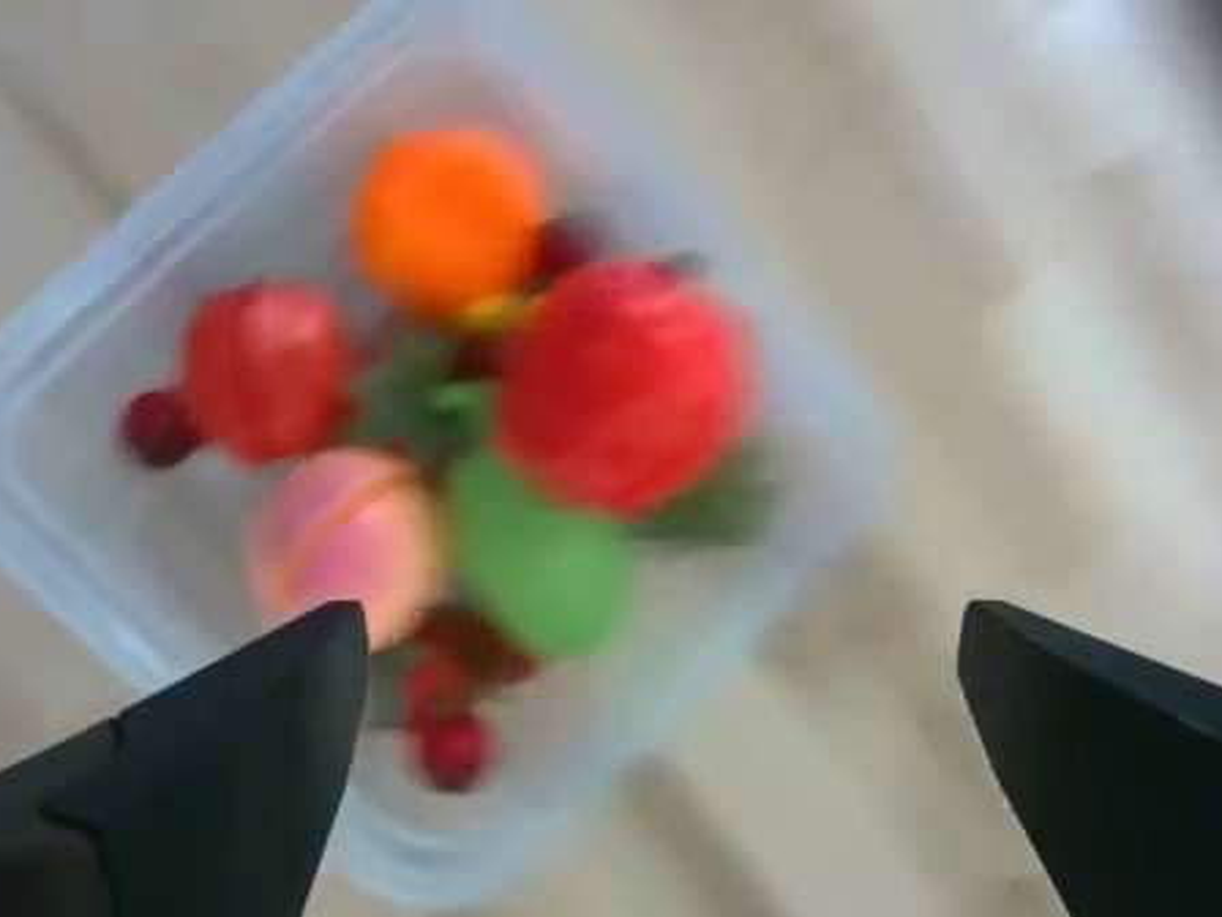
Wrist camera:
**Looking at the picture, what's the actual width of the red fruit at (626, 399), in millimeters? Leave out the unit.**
55

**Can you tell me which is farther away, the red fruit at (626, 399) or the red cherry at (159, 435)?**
red cherry

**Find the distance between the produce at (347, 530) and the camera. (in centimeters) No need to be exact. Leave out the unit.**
22

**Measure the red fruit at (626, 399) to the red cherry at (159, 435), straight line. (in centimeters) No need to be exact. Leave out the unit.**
13

